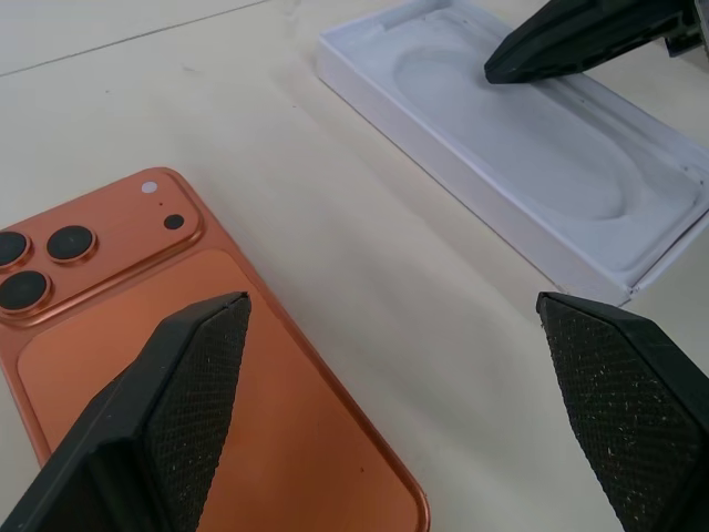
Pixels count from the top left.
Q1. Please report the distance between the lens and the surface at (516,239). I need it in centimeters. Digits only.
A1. 17.5

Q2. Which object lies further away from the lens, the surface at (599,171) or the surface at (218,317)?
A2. surface at (599,171)

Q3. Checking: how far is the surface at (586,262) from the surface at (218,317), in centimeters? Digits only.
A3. 13.3

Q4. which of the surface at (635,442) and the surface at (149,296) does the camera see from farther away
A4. surface at (149,296)

